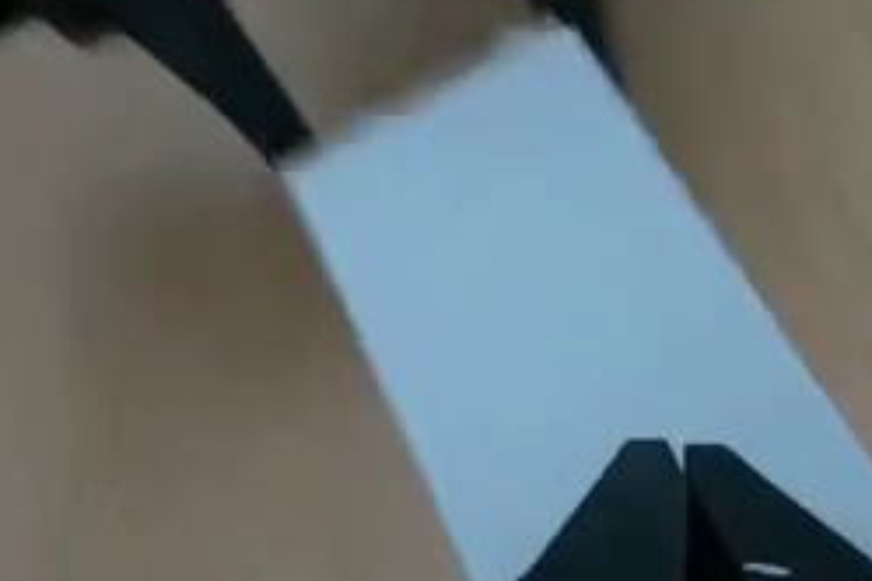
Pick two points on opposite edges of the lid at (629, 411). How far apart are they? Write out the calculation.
Physical size ≈ 5.3 cm
Opposite edges: (450, 537), (768, 314)
Size in the image = √((768 - 450)² + (537 - 314)²) = 388 px
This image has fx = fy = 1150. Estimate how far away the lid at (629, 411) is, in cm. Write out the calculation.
Distance from the camera = focal length · physical size / size in the image = 1150 · 5.3 / 388 = 15.7 cm
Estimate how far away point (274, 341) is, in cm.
23.0
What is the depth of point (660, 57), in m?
0.240
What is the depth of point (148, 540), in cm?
21.6
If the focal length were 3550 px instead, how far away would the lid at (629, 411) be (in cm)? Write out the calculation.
Distance from the camera = focal length · physical size / size in the image = 3550 · 5.3 / 388 = 48.5 cm
